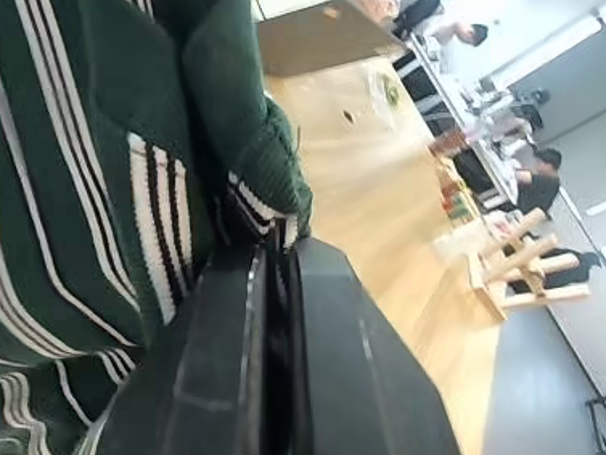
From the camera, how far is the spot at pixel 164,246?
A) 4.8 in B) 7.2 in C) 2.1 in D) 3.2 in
D

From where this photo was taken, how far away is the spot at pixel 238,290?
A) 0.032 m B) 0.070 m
B

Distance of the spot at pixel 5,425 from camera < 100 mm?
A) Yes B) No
B

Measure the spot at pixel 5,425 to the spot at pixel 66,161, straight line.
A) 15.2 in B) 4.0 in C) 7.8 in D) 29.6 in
B

